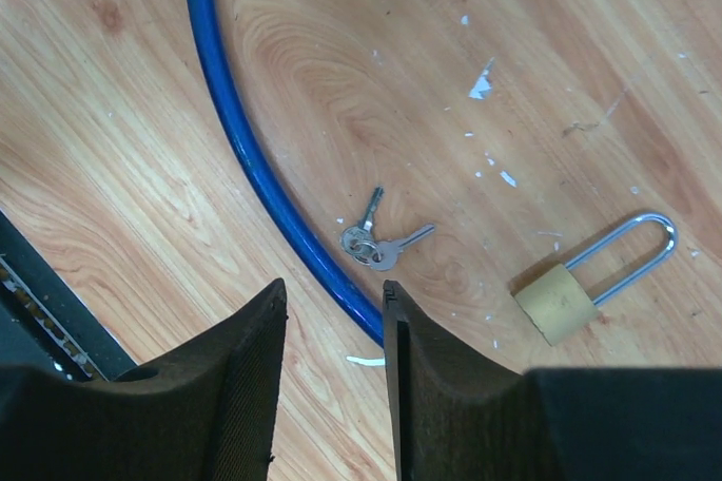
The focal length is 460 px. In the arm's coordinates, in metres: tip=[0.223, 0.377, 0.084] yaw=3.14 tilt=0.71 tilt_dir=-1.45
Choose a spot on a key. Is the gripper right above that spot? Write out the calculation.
Key: at (390, 248)
Where the gripper would land: (357, 250)
Error right in the image ≈ 0.016 m
Error up in the image ≈ 0.001 m
Image right, in the arm's axes = (cos(yaw), sin(yaw)) = (cos(3.14), sin(3.14)) = (-1.000, 0.002)
Image up, in the arm's axes = (-sin(yaw), cos(yaw)) = (-0.002, -1.000)
Move = error right × image right + error up × image up = 0.016 × (-1.000, 0.002) + 0.001 × (-0.002, -1.000) = (-0.016, -0.001) m
New position = tip + move = (0.223, 0.377) + (-0.016, -0.001) = (0.207, 0.376) m
Distance to move = √((-0.016)² + (-0.001)²) = 0.016 m
Lined up (within 0.02 m)? 0.016 < 0.02, so yes
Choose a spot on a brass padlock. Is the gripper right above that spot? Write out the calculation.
Brass padlock: at (558, 306)
Where the gripper would land: (357, 250)
Error right in the image ≈ 0.090 m
Error up in the image ≈ -0.021 m
Image right, in the arm's axes = (cos(yaw), sin(yaw)) = (cos(3.14), sin(3.14)) = (-1.000, 0.002)
Image up, in the arm's axes = (-sin(yaw), cos(yaw)) = (-0.002, -1.000)
Move = error right × image right + error up × image up = 0.090 × (-1.000, 0.002) + (-0.021) × (-0.002, -1.000) = (-0.090, 0.021) m
New position = tip + move = (0.223, 0.377) + (-0.090, 0.021) = (0.133, 0.398) m
Distance to move = √((-0.090)² + 0.021²) = 0.092 m
Lined up (within 0.02 m)? 0.092 ≥ 0.02, so no
